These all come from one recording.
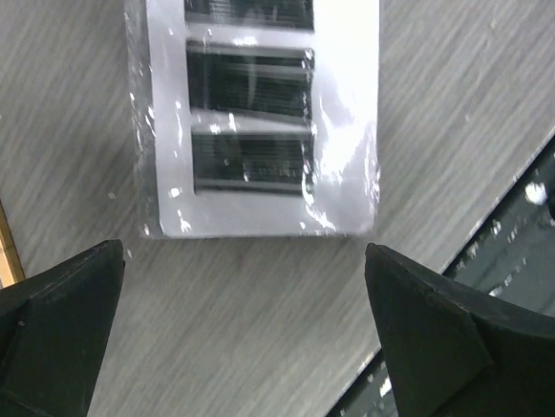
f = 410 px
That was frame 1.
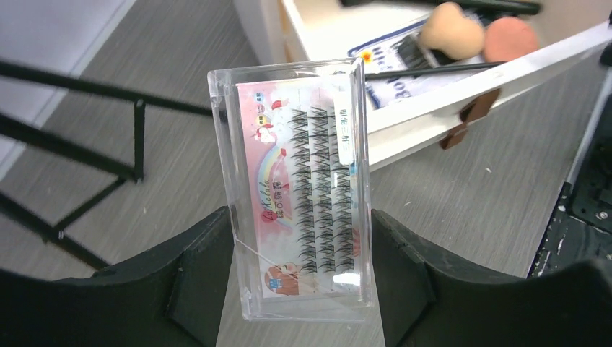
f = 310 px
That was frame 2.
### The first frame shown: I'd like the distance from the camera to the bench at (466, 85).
153 millimetres

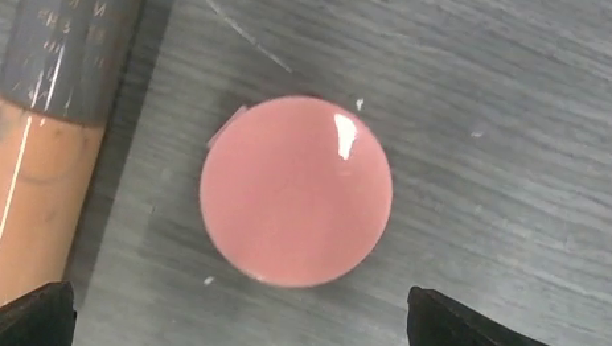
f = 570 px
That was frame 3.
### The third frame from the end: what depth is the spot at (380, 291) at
134 millimetres

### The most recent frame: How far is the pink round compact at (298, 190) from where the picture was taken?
163 millimetres

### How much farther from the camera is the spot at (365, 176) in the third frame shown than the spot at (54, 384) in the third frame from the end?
69 millimetres

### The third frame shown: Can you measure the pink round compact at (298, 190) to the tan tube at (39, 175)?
71 millimetres

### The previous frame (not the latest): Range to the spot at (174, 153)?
446 millimetres

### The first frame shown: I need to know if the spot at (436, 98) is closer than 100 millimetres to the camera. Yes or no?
no

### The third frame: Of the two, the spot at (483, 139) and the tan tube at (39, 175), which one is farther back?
the spot at (483, 139)

